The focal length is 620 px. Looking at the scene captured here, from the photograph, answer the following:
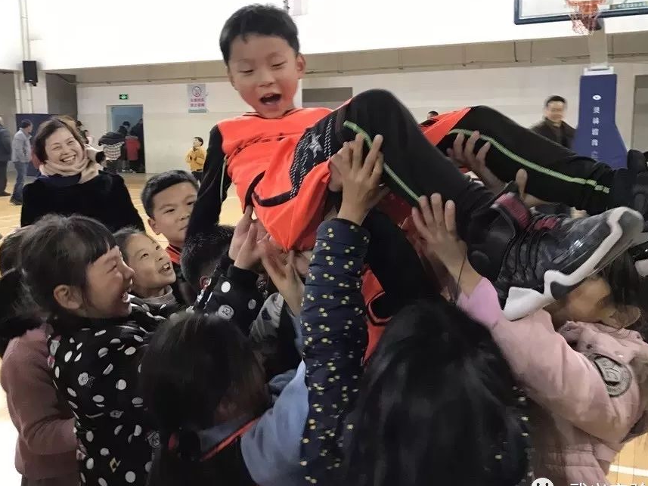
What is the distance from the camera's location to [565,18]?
289 inches

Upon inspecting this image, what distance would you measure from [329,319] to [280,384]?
0.27 m

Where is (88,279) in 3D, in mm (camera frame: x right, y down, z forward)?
(-514, 79, 1343)

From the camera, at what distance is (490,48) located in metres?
10.1

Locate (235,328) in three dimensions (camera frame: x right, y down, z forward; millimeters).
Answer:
(-153, 147, 1070)

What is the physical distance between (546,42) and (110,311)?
31.7 ft

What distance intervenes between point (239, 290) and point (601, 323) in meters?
0.67

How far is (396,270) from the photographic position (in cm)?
99

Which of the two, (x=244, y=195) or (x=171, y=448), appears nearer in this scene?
(x=171, y=448)

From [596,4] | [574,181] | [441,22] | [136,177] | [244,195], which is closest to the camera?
[574,181]

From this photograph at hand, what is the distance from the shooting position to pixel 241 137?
1.45 meters

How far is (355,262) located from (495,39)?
342 inches

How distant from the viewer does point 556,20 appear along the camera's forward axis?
744cm

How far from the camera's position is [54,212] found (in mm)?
2592

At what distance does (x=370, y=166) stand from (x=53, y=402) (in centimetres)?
106

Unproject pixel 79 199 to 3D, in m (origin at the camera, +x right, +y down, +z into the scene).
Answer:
(-1.04, -0.18, 2.60)

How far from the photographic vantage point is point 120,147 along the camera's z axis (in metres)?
13.4

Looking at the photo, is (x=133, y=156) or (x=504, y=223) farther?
(x=133, y=156)

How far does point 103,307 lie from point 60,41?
12.6m

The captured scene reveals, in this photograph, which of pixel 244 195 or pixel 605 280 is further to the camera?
pixel 244 195

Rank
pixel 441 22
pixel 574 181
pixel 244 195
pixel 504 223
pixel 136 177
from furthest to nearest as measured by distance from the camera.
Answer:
pixel 136 177, pixel 441 22, pixel 244 195, pixel 574 181, pixel 504 223

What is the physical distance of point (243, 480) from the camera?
101cm

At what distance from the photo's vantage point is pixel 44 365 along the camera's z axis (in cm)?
154
